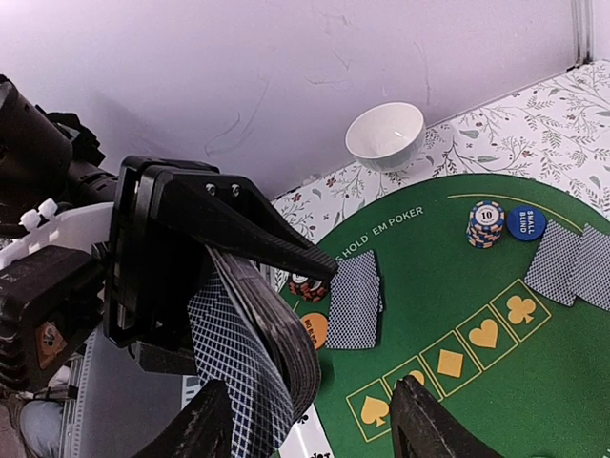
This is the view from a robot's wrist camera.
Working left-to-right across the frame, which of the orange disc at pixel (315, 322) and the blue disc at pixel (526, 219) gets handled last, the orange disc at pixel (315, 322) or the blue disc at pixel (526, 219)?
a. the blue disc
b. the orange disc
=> a
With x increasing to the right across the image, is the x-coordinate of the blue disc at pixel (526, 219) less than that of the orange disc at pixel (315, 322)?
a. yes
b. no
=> b
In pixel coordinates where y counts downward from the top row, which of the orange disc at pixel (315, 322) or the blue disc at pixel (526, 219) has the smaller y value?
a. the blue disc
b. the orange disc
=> a
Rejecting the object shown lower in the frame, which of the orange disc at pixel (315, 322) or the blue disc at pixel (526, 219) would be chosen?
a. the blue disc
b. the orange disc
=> a
